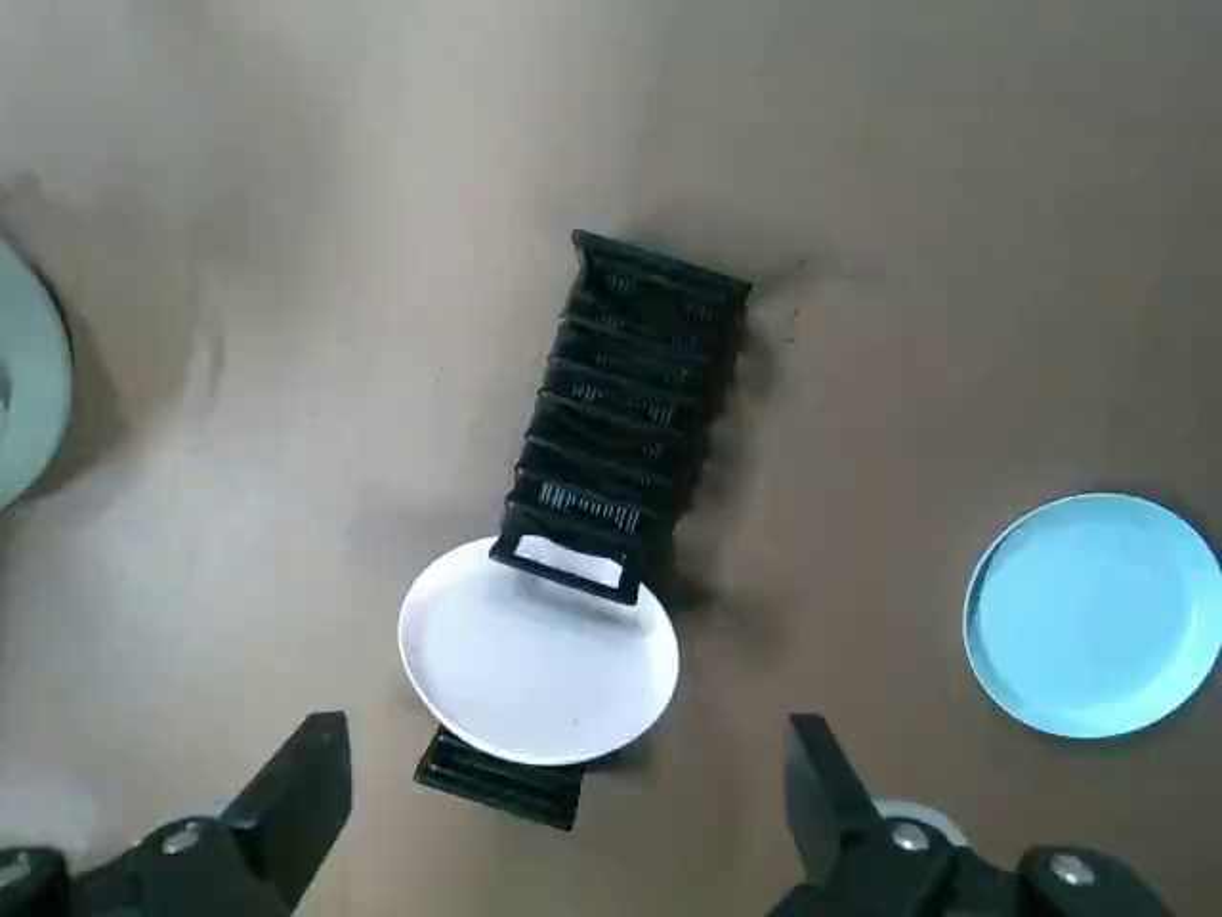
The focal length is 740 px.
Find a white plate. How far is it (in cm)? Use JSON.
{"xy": [539, 652], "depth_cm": 49.8}
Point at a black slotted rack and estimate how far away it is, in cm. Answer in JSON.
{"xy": [631, 383], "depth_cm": 51.4}
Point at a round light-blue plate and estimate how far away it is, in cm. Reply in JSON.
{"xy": [1093, 612], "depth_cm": 54.9}
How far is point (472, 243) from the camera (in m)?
0.548
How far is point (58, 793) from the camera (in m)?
0.626
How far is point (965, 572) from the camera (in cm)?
55.4
